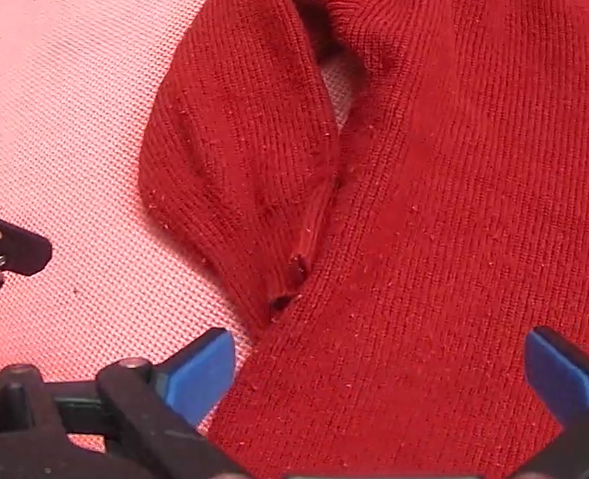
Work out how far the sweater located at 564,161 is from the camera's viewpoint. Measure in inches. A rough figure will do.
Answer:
12in.
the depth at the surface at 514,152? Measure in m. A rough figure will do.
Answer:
0.31m.
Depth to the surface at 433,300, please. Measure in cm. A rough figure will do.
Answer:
29cm.
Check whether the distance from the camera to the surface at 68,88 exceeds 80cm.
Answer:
No.
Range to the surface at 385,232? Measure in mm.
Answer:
299mm.
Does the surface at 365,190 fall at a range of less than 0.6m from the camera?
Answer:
Yes.
